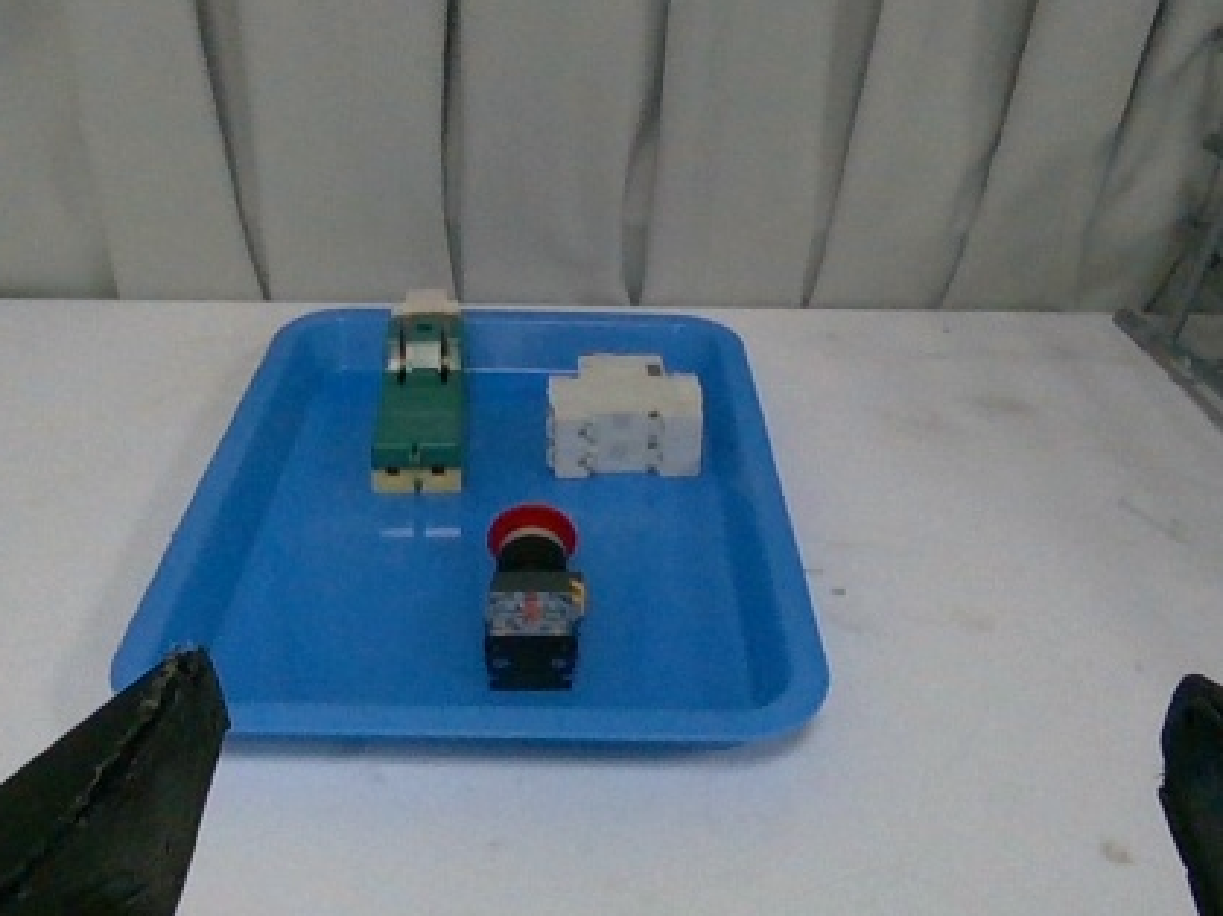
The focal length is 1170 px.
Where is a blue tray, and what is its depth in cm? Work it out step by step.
Position in the image: (331, 593)
Endpoints: (185, 520), (789, 531)
Span in the image = sqrt((789 - 185)**2 + (531 - 520)**2) = 604 px
Physical span ~ 26.6 cm
Distance from the camera = focal length * physical span / span in the image = 1170 * 26.6 / 604 = 51.5 cm
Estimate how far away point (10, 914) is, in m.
0.070
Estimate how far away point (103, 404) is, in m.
0.656
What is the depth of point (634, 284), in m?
0.755
